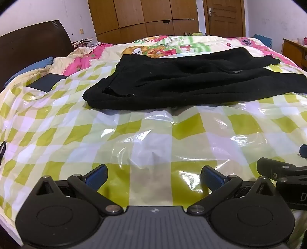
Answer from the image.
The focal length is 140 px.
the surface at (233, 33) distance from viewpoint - 204.7 cm
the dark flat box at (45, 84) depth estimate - 55.5 cm
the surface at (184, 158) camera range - 17.6 cm
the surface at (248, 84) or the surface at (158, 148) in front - The surface at (158, 148)
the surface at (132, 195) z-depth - 15.5 cm
